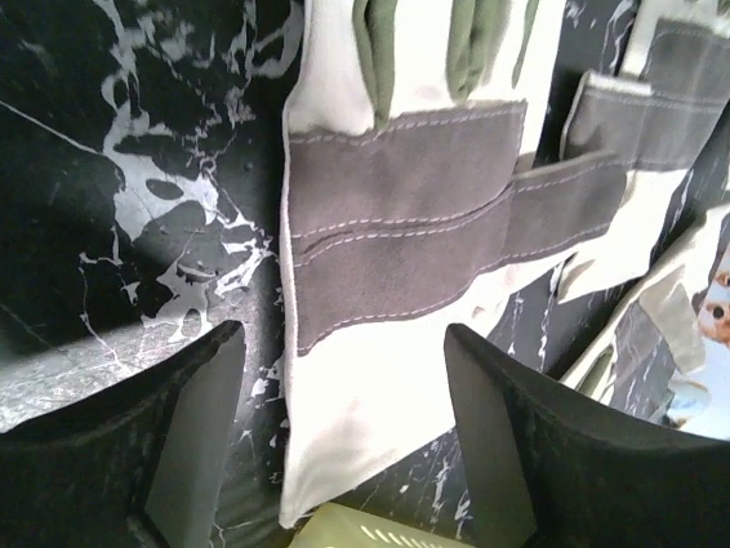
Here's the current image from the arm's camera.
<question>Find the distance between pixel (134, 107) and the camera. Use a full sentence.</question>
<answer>The distance from the camera to pixel (134, 107) comes out to 0.115 metres.</answer>
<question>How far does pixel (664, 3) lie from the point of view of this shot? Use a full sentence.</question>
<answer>Measured from the camera, pixel (664, 3) is 0.244 metres away.</answer>
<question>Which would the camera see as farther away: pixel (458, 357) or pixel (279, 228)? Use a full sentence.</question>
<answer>When pixel (458, 357) and pixel (279, 228) are compared by camera distance, the farther is pixel (279, 228).</answer>
